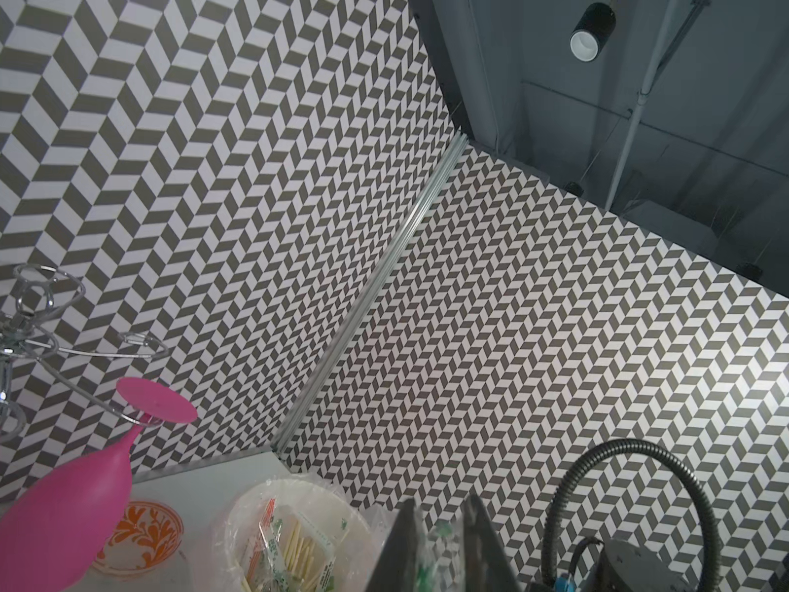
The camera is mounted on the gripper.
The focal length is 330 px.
The bag-lined white bucket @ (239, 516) lies ahead of the gripper tips, along the gripper axis, by 18 cm.
Ignoring sideways offset, the pink goblet is ahead of the fingertips along the gripper's axis by 13 cm.
Aligning the TCP with the pink goblet requires a shift to the left.
